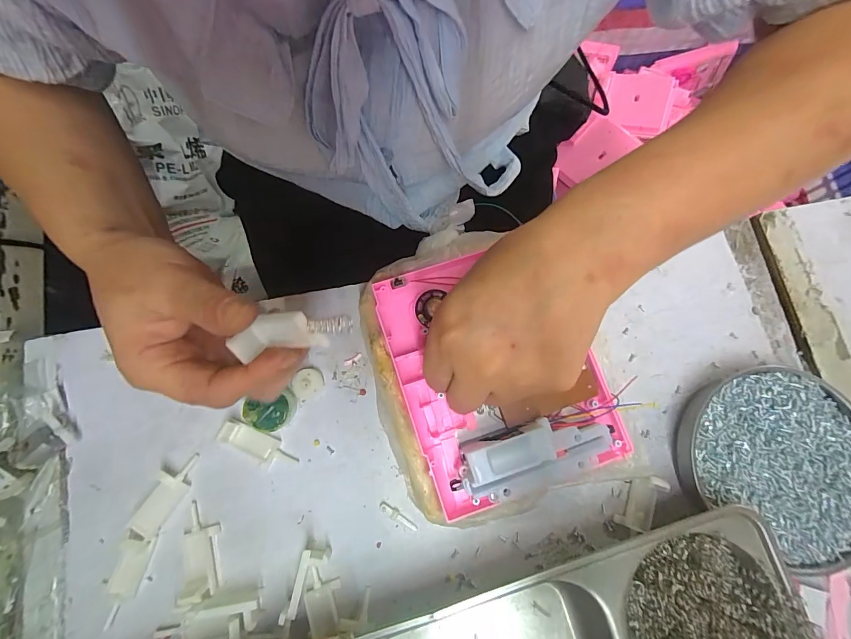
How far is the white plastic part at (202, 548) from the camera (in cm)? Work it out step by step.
Edges: (195, 500), (184, 608)
Actual size ≈ 7.5 cm
Size in pixels = √((195 - 184)² + (608 - 500)²) = 109 px
Focal length ≈ 370 px
Distance from the camera = focal length · actual size / size in pixels = 370 · 7.5 / 109 = 25.5 cm
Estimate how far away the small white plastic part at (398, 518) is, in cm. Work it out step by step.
Edges: (380, 502), (415, 531)
Actual size ≈ 3.3 cm
Size in pixels = √((415 - 380)² + (531 - 502)²) = 45 px
Distance from the camera = focal length · actual size / size in pixels = 370 · 3.3 / 45 = 27.1 cm
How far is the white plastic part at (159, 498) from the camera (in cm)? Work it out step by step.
Edges: (196, 454), (141, 540)
Actual size ≈ 7.2 cm
Size in pixels = √((196 - 141)² + (540 - 454)²) = 102 px
Distance from the camera = focal length · actual size / size in pixels = 370 · 7.2 / 102 = 26.1 cm
